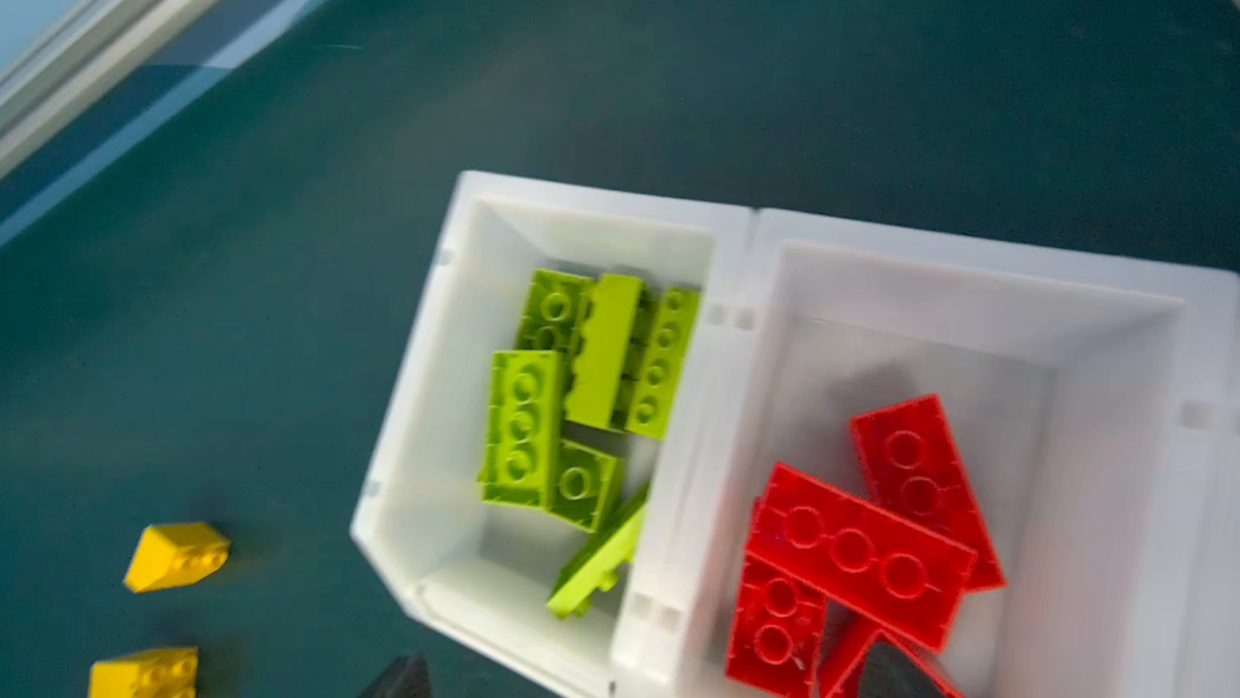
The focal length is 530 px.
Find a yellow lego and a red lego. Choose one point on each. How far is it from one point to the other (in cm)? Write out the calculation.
Yellow lego: at (142, 684), depth ~ 29.2 cm
Red lego: at (845, 546), depth ~ 17.9 cm
Difference in the image plane ~ 35.4 cm
Depth difference = 29.2 - 17.9 = 11.3 cm
Straight-line distance = sqrt(difference in the image plane**2 + depth difference**2) = sqrt(35.4**2 + 11.3**2) = 37.2 cm
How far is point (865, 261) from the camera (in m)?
0.165
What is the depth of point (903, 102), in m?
0.242
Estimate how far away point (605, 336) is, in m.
0.234
